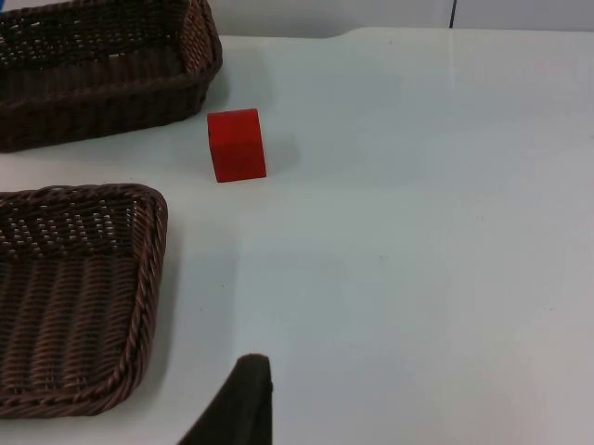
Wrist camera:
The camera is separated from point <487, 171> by fifty-five centimetres.
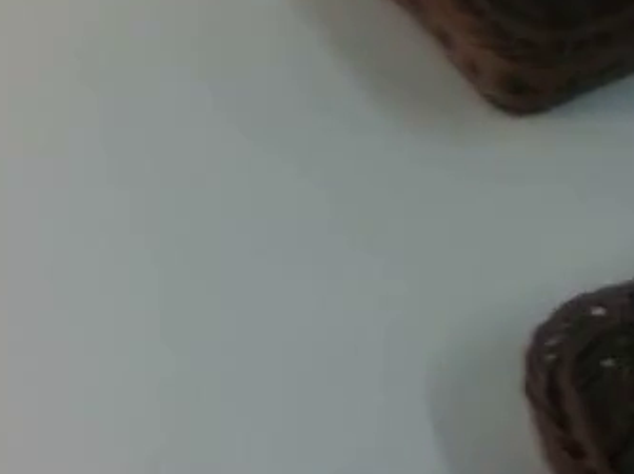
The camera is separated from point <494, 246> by forty-eight centimetres.
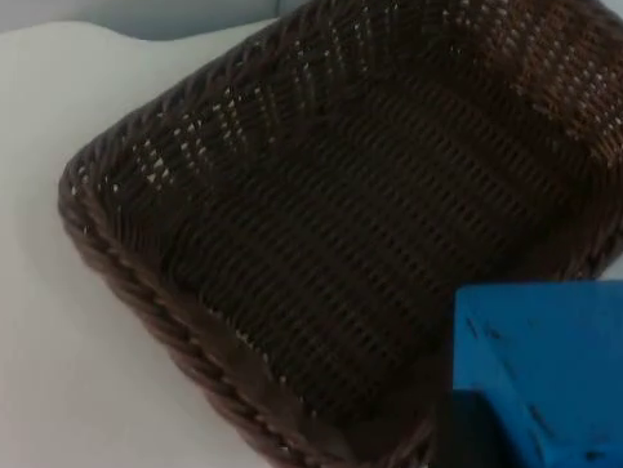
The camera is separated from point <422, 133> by forty-four centimetres.
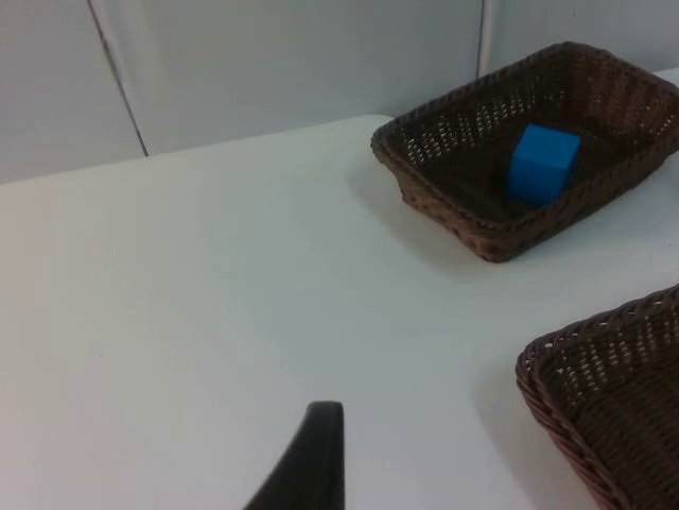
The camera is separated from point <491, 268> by fifty-nine centimetres.
